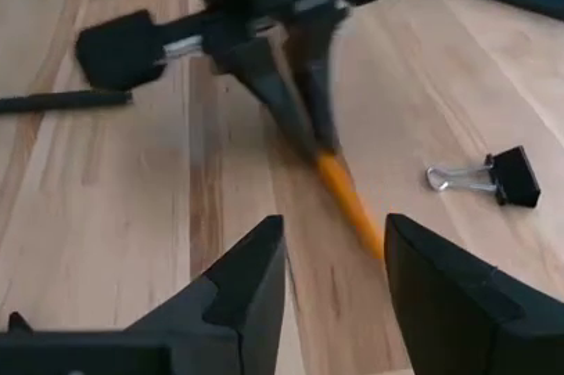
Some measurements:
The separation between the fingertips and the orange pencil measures 129 mm.
